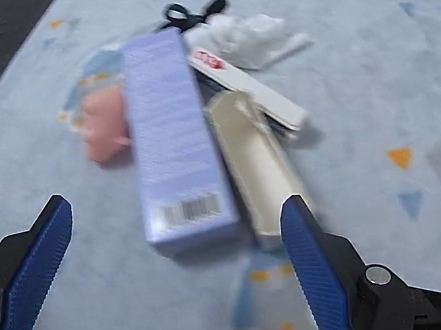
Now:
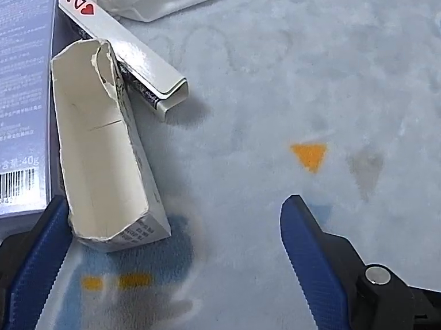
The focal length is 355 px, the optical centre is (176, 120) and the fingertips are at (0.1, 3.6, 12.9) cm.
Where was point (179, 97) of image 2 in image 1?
[304, 127]
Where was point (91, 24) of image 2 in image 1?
[225, 77]
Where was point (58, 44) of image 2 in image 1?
[200, 95]
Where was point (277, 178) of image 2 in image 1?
[382, 178]
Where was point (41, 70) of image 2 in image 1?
[198, 117]
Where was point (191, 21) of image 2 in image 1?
[293, 65]
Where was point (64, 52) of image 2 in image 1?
[217, 102]
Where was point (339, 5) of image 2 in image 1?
[400, 37]
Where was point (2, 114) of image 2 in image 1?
[173, 154]
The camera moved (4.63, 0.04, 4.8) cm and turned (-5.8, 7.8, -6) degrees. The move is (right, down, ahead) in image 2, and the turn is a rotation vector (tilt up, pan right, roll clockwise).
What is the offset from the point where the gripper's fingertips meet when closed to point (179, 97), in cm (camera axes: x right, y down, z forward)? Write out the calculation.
Match in image 1: (304, 127)
Lens distortion: too large to triangulate
Depth by eye ~ 15.9 cm
Right of the camera = (x - centre x) * depth / focal length = (179 - 176) * 15.9 / 355 = 0.1 cm
Down from the camera = (y - centre y) * depth / focal length = (97 - 120) * 15.9 / 355 = -1.0 cm
From the fingertips = (right, down, depth) - fingertips = (0.1, -1.0, 15.9) - (0.1, 3.6, 12.9) = (0.0, -4.6, 3.0) cm
Between the fingers? no
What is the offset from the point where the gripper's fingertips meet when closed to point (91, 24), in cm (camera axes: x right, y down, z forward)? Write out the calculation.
Match in image 1: (225, 77)
Lens distortion: small
Without the rotation = (225, 77) rotated by (5.8, -7.8, 6) degrees = (183, 44)
Shift in x = 183 - 91 = 92 px
Pixels from centre = 183 - 176 = 7 px
Depth = (focal length * move right - pixels from centre * move ahead) / shift = (355 * 4.63 - 7 * 4.8) / 92 = (1643.65 - 33.6) / 92 = 1610.05 / 92 = 17.5 cm
Right of the camera ~ -4.4 cm
Down from the camera ~ -4.9 cm
From the fingertips = (right, down, depth) - fingertips = (-4.4, -4.9, 17.5) - (0.1, 3.6, 12.9) = (-4.5, -8.5, 4.6) cm
Between the fingers? no
